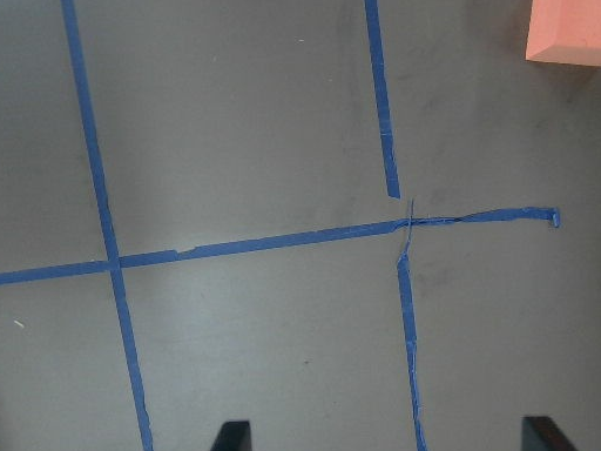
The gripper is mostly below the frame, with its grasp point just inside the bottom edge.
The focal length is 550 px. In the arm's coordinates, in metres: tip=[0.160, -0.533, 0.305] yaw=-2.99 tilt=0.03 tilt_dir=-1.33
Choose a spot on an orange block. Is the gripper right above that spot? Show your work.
Orange block: pixel (588, 1)
Where the gripper would land: (362, 285)
Error right in the picture ~ 0.162 m
Error up in the picture ~ 0.207 m
Picture right, in the arm's axes = (cos(yaw), sin(yaw)) = (cos(-2.99), sin(-2.99)) = (-0.989, -0.151)
Picture up, in the arm's axes = (-sin(yaw), cos(yaw)) = (0.151, -0.989)
Move = error right * picture right + error up * picture up = 0.162 * (-0.989, -0.151) + 0.207 * (0.151, -0.989) = (-0.129, -0.229) m
Goal = tip + move = (0.160, -0.533) + (-0.129, -0.229) = (0.031, -0.762) m
Length of the move = sqrt((-0.129)**2 + (-0.229)**2) = 0.263 m
Lined up (within 0.02 m)? 0.263 >= 0.02, so no
